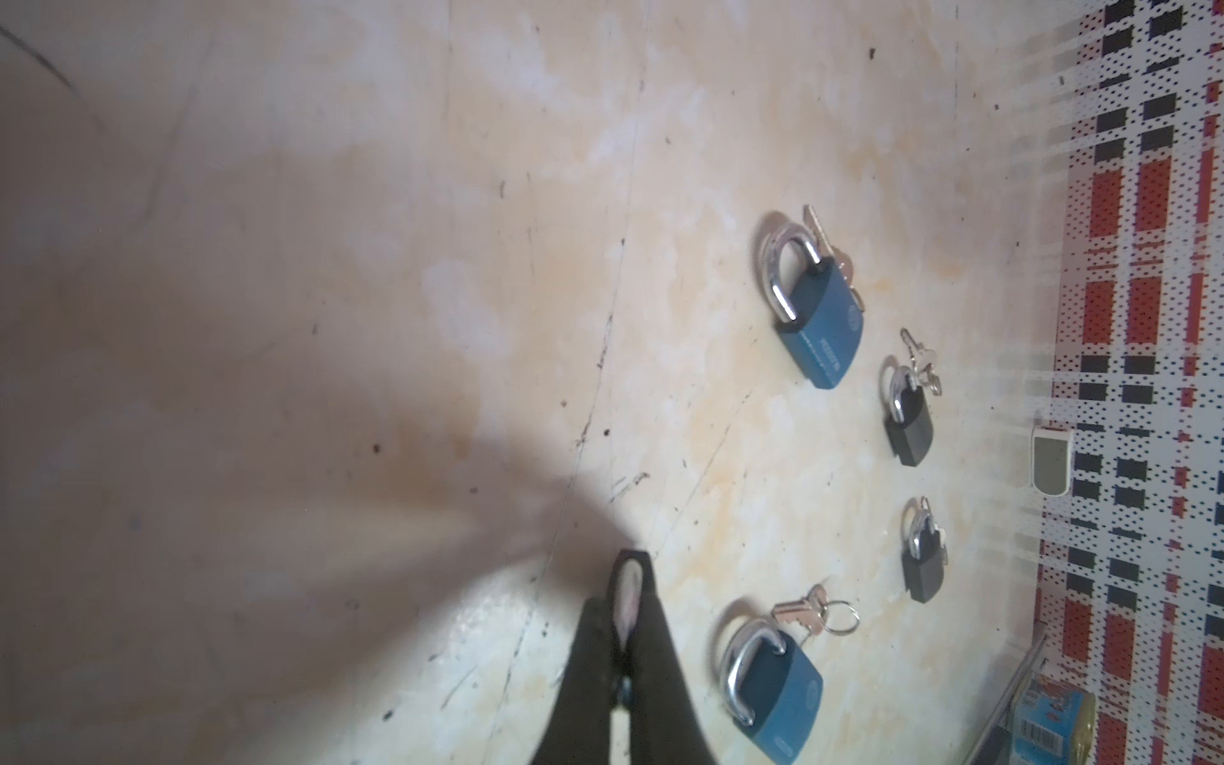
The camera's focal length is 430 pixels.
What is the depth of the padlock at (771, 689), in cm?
16.0
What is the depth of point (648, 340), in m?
0.131
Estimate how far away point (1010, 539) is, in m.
0.410
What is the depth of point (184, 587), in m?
0.074
